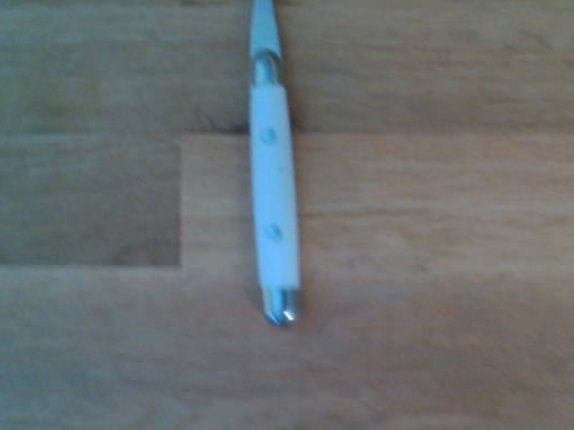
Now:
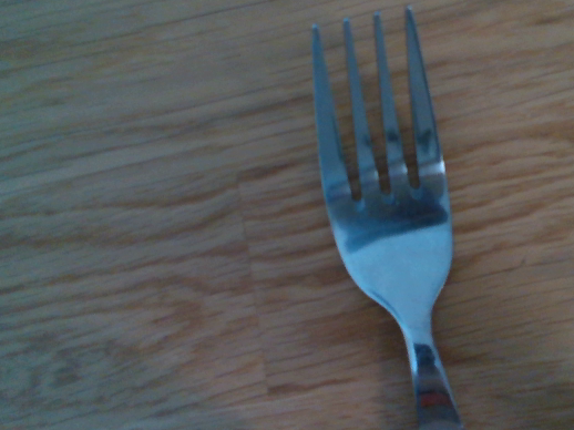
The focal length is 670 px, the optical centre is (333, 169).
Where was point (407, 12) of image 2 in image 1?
out of view
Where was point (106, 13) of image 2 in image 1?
out of view
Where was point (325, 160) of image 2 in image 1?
out of view
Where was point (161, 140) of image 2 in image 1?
out of view
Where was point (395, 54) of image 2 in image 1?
out of view
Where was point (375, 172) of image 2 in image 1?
out of view
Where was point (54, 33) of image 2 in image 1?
out of view
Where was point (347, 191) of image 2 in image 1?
out of view
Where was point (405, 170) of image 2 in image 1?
out of view
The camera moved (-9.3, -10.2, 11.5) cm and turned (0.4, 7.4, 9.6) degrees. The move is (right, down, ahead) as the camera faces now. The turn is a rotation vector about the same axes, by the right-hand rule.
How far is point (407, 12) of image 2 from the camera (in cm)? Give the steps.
In image 1: out of view, so can't triangulate
Depth by eye ≈ 15.8 cm
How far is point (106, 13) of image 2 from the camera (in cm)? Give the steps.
In image 1: out of view, so can't triangulate
Depth by eye ≈ 15.7 cm
